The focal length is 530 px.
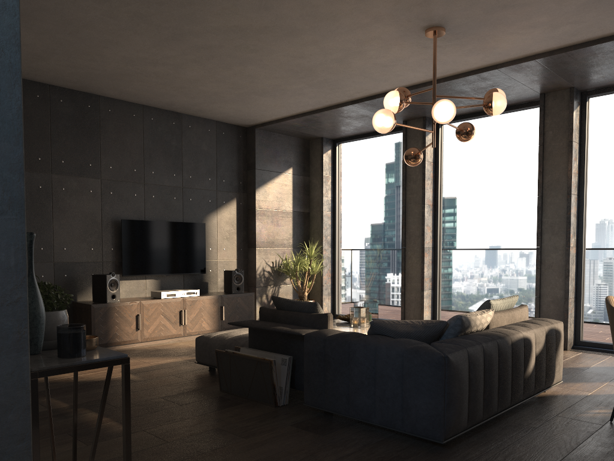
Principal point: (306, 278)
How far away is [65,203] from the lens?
623 centimetres

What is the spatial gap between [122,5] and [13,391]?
12.2 ft

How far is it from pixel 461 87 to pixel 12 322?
5756 mm

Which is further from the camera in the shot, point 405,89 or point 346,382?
point 405,89

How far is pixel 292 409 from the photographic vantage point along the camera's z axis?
12.7ft

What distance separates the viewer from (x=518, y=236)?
267 inches

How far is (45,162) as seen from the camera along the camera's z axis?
19.8ft

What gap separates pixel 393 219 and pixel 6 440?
23.6 feet

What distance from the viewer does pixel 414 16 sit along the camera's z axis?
14.1 ft

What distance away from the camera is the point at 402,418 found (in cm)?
317

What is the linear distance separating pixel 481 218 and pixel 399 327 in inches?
165

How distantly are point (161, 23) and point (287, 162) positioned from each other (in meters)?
4.20

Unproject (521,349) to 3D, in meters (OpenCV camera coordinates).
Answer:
(1.50, 0.49, 3.69)

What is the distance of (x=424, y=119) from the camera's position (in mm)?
7325

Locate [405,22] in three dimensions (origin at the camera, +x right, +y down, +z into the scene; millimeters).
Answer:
(818, -2139, 4419)

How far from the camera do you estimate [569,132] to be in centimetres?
604

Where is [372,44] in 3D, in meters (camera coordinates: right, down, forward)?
(0.61, -2.16, 4.90)

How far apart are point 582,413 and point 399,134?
208 inches

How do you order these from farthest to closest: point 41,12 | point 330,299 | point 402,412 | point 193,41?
point 330,299, point 193,41, point 41,12, point 402,412

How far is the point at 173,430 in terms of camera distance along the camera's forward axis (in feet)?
11.2

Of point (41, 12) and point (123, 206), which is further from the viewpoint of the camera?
point (123, 206)

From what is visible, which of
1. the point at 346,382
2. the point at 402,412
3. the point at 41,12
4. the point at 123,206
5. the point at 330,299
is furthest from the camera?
the point at 330,299

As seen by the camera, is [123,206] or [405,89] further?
[123,206]
